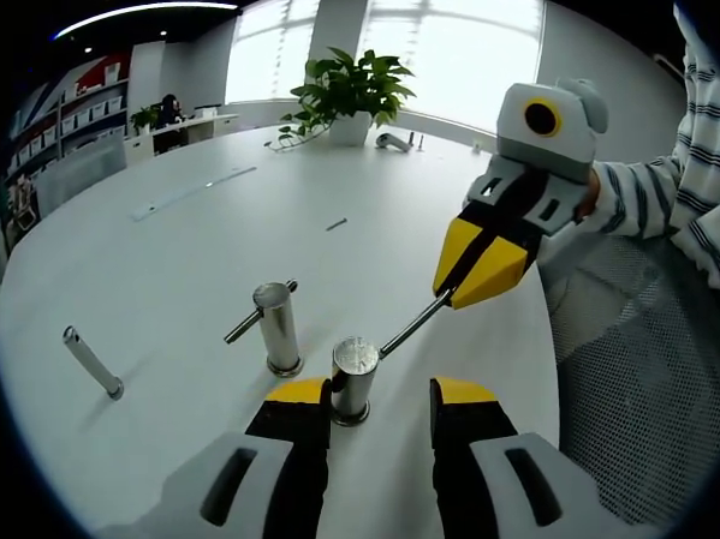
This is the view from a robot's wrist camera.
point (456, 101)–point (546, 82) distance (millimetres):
939
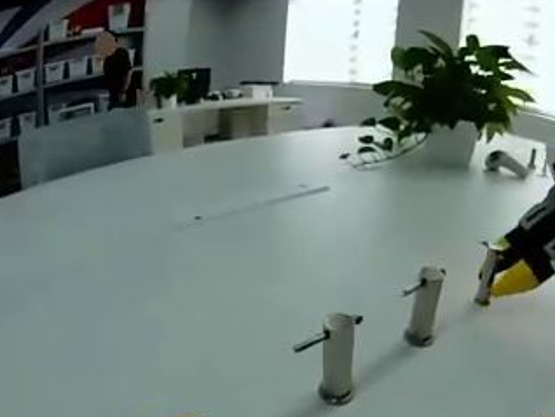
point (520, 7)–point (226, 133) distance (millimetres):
2930
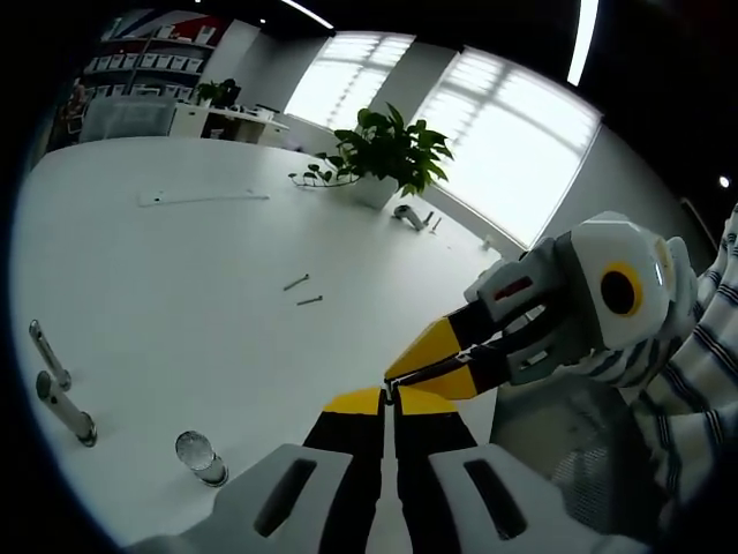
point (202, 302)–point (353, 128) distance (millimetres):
3115
